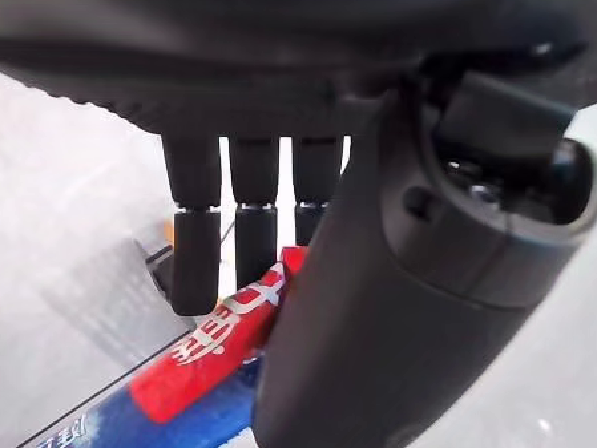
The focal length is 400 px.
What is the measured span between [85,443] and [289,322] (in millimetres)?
60

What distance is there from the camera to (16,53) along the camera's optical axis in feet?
0.20

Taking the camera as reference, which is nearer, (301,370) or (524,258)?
(524,258)

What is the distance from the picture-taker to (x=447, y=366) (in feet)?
0.21

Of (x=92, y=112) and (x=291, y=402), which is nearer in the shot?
(x=291, y=402)

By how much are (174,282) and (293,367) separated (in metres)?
0.10

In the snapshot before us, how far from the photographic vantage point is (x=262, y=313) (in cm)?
10.5

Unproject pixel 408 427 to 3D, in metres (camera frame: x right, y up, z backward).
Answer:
(0.020, -0.037, -0.072)

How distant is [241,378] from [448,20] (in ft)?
0.28

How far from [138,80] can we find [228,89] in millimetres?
13

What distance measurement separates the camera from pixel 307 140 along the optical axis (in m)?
0.11

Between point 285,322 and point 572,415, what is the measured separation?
105.2cm

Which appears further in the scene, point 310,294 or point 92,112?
point 92,112

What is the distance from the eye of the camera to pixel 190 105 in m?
0.07

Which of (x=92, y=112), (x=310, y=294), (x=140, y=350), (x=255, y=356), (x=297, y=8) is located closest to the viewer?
(x=297, y=8)

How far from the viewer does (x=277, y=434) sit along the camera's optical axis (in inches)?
3.26

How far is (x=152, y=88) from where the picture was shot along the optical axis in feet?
0.20

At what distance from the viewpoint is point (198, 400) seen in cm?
9.6

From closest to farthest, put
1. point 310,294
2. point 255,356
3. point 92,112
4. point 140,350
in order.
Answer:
point 310,294 < point 255,356 < point 92,112 < point 140,350

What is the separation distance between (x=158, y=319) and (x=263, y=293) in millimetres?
538

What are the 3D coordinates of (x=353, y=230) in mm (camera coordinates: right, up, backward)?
(8, -1, -60)

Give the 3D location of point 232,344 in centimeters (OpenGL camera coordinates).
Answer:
(-1.7, -3.1, -10.1)

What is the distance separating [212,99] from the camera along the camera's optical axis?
0.07 metres
